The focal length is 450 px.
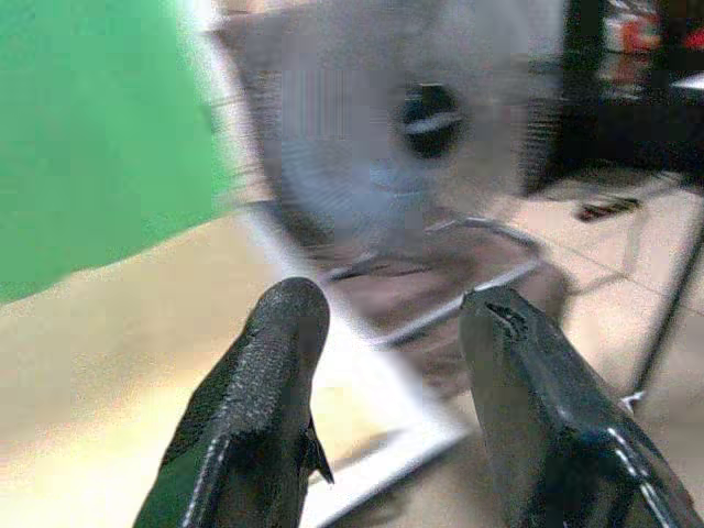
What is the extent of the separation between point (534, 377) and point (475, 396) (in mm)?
26

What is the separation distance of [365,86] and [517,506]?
0.539 m

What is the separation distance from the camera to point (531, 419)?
6.5cm

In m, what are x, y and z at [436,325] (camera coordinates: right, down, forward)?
(0.122, 0.093, 0.680)

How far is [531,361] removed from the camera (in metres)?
0.068

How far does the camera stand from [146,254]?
451 mm

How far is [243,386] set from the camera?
6.4 centimetres

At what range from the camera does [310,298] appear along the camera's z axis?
0.090 m

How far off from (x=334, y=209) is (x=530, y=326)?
1.959 feet

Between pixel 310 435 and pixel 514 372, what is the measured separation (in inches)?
1.46

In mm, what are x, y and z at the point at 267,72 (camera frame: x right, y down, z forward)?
(-109, -239, 557)

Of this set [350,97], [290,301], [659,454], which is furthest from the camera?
[350,97]

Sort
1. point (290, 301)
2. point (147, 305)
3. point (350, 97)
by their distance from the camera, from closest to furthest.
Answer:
point (290, 301), point (147, 305), point (350, 97)

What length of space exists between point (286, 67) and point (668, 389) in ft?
3.023

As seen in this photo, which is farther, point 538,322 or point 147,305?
point 147,305

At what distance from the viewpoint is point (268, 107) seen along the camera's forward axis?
1.892 feet

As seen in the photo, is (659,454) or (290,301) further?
(290,301)

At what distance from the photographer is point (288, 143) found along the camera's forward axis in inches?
23.42

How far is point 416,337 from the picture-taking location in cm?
67.3

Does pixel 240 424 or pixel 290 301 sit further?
pixel 290 301

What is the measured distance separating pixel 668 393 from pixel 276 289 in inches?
40.87

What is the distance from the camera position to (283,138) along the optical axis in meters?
0.592

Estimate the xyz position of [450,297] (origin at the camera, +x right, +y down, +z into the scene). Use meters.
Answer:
(0.149, 0.053, 0.702)
